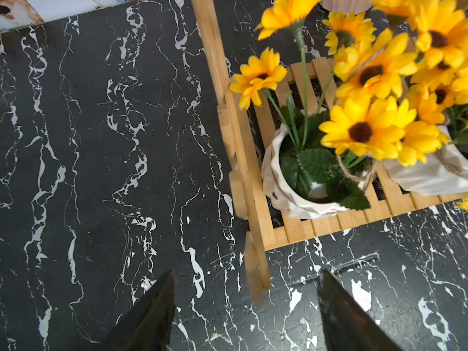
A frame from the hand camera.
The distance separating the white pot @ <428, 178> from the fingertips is 8 in.
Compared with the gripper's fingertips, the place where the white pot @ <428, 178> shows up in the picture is higher.
